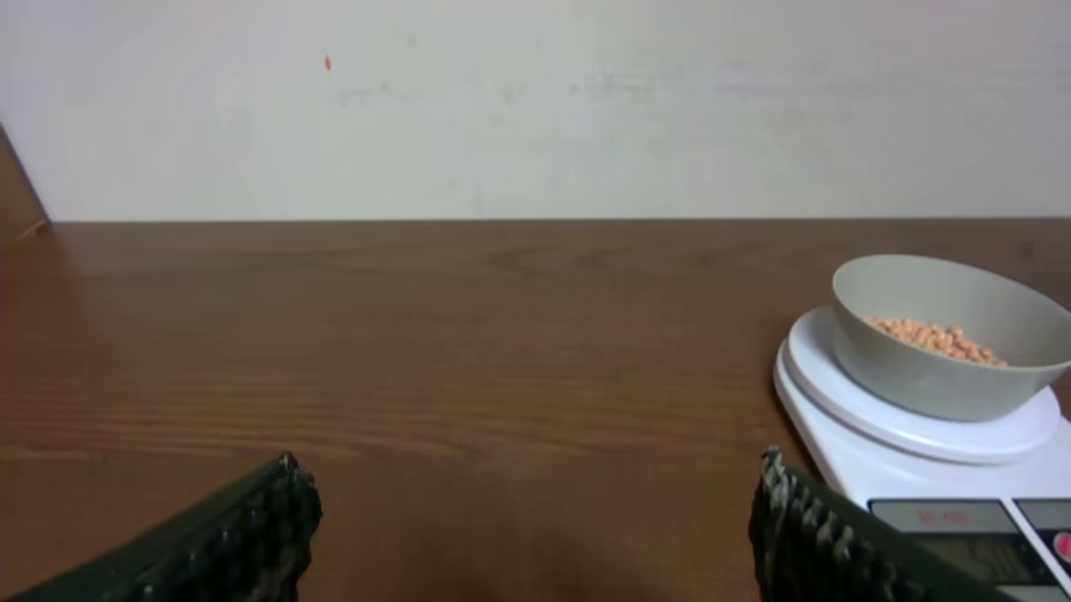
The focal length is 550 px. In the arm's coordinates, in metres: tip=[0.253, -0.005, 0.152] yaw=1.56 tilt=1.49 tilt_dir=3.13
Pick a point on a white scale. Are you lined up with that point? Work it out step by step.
White scale: pixel (964, 482)
Spot straight below the gripper: below the image
Gap right in the image ≈ 0.213 m
Gap up in the image ≈ 0.122 m
Image right, in the arm's axes = (cos(yaw), sin(yaw)) = (cos(1.56), sin(1.56)) = (0.011, 1.000)
Image up, in the arm's axes = (-sin(yaw), cos(yaw)) = (-1.000, 0.011)
Move = gap right × image right + gap up × image up = 0.213 × (0.011, 1.000) + 0.122 × (-1.000, 0.011) = (-0.120, 0.214) m
Goal = tip + move = (0.253, -0.005) + (-0.120, 0.214) = (0.133, 0.209) m
Length of the move = √((-0.120)² + 0.214²) = 0.245 m
Lined up (within 0.02 m)? 0.245 ≥ 0.02, so no
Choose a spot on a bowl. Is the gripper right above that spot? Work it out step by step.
Bowl: pixel (934, 291)
Spot straight below the gripper: below the image
Gap right in the image ≈ 0.251 m
Gap up in the image ≈ 0.237 m
Image right, in the arm's axes = (cos(yaw), sin(yaw)) = (cos(1.56), sin(1.56)) = (0.011, 1.000)
Image up, in the arm's axes = (-sin(yaw), cos(yaw)) = (-1.000, 0.011)
Move = gap right × image right + gap up × image up = 0.251 × (0.011, 1.000) + 0.237 × (-1.000, 0.011) = (-0.234, 0.254) m
Goal = tip + move = (0.253, -0.005) + (-0.234, 0.254) = (0.019, 0.249) m
Length of the move = √((-0.234)² + 0.254²) = 0.345 m
Lined up (within 0.02 m)? 0.345 ≥ 0.02, so no
